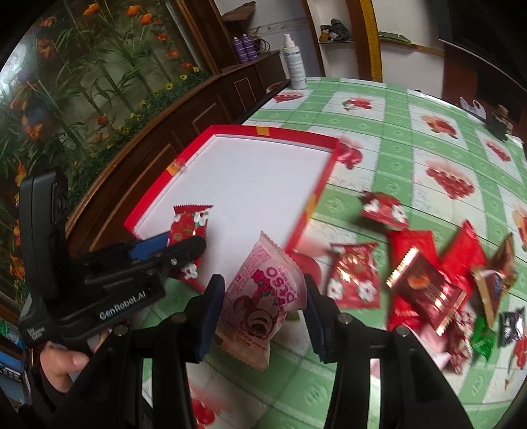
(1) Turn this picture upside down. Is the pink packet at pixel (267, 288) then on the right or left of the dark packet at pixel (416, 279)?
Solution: right
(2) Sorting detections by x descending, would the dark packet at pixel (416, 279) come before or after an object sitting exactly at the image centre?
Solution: before
